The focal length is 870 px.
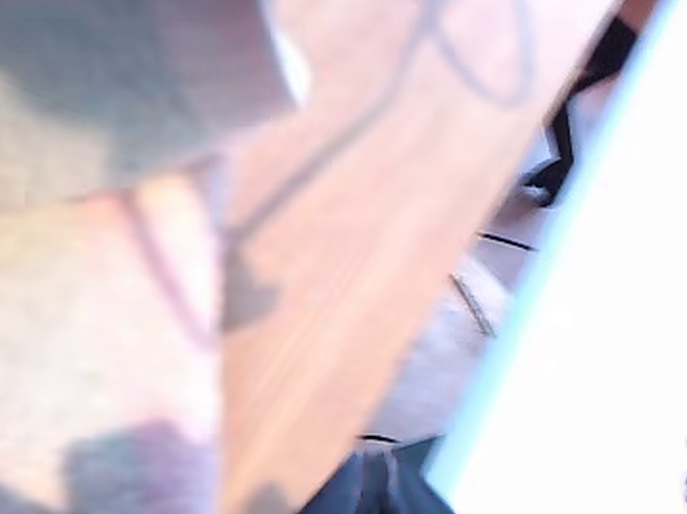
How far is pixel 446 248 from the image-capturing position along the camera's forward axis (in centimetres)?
23.4

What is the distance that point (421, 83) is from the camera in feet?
0.807

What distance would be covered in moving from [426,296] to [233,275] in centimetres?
5.6

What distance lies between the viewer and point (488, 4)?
270 mm

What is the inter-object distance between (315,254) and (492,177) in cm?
6.8

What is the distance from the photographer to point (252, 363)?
0.632 ft

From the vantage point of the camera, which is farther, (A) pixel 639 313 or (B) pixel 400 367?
(A) pixel 639 313

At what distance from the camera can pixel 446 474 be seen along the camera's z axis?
213mm

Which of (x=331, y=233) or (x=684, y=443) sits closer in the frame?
(x=331, y=233)

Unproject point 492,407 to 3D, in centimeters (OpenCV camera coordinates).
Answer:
(3.9, 4.0, 22.7)

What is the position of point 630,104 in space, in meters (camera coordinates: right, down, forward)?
(0.097, -0.052, 0.298)

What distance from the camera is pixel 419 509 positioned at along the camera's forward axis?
0.353ft

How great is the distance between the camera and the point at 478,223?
0.798 ft

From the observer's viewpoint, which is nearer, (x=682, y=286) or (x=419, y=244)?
(x=419, y=244)

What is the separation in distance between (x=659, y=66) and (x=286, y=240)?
177 mm

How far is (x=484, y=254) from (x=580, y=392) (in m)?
0.049

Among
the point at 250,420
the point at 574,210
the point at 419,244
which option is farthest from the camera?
the point at 574,210

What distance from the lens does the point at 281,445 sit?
0.626 feet

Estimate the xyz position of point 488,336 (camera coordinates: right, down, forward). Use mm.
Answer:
(39, 22, 234)

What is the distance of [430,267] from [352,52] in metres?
0.061

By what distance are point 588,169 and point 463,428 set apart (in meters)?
0.103

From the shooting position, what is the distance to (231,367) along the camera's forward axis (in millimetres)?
189

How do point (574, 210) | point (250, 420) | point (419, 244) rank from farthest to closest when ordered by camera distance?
point (574, 210), point (419, 244), point (250, 420)
